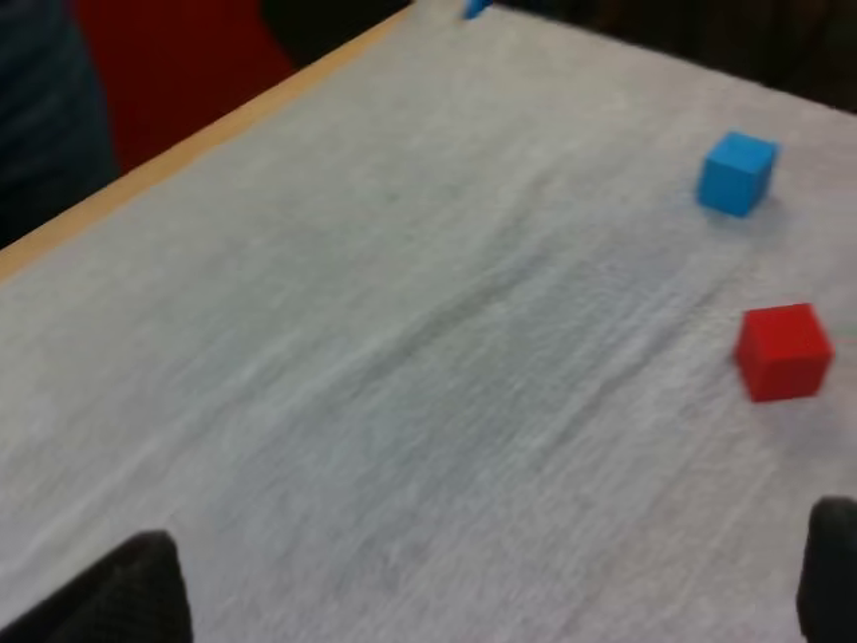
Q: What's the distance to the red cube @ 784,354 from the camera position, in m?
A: approximately 0.434 m
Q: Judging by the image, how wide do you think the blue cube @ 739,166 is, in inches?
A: approximately 1.9 in
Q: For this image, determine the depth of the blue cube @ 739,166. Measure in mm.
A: approximately 547 mm
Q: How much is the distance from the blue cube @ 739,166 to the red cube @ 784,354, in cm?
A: approximately 16.7 cm
